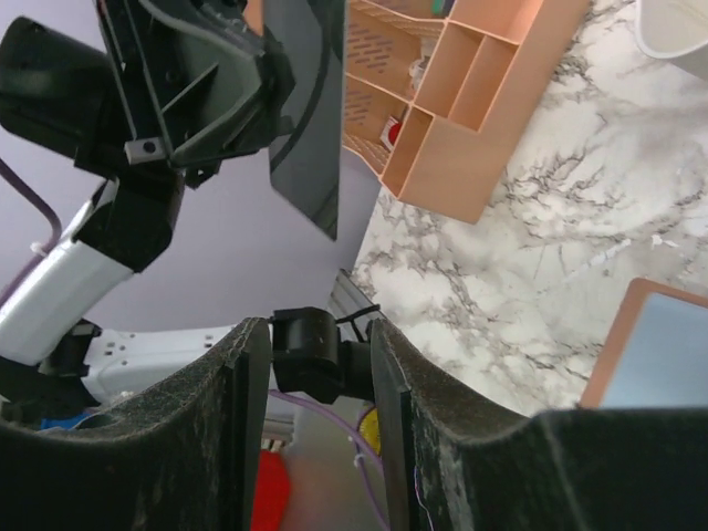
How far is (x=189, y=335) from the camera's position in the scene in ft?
1.575

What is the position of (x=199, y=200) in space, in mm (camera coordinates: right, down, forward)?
(-237, -99, 727)

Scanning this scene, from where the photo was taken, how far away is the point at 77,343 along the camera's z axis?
18.44 inches

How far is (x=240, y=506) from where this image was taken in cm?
10.2

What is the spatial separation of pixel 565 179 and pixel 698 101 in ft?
0.336

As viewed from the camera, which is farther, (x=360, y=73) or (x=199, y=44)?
(x=360, y=73)

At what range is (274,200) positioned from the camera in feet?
2.489

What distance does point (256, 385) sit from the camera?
12.2cm

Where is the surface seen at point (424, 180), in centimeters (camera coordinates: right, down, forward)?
(6.4, -7.8, 44.7)

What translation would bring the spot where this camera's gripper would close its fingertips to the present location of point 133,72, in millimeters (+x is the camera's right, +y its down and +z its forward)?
(-97, -114, 80)

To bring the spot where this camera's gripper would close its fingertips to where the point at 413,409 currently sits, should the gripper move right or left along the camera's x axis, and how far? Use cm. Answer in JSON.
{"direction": "right", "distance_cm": 2.1}

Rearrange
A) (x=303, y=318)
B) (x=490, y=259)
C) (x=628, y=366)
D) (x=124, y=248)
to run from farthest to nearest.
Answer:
(x=303, y=318) > (x=490, y=259) > (x=124, y=248) > (x=628, y=366)

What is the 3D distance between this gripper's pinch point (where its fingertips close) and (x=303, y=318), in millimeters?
362

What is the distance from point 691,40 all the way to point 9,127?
38.9 centimetres

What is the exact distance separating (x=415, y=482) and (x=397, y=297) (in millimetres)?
537

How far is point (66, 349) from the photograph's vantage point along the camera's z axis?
1.507ft

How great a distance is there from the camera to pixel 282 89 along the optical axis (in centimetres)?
17.7

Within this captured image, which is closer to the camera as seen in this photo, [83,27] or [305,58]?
[305,58]

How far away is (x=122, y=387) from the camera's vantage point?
471 millimetres

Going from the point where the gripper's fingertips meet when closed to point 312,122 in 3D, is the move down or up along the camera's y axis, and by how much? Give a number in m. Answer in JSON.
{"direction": "up", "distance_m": 0.070}

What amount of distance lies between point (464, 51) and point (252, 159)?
1.242ft

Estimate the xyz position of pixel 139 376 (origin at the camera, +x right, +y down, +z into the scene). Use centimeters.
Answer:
(-21.3, 11.0, 46.6)

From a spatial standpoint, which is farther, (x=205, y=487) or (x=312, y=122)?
(x=312, y=122)

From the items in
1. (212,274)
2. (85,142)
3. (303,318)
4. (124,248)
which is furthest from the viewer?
(212,274)

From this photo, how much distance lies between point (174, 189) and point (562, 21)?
0.349 meters

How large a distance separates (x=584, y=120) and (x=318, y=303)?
21.58 inches

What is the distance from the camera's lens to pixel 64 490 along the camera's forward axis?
0.043m
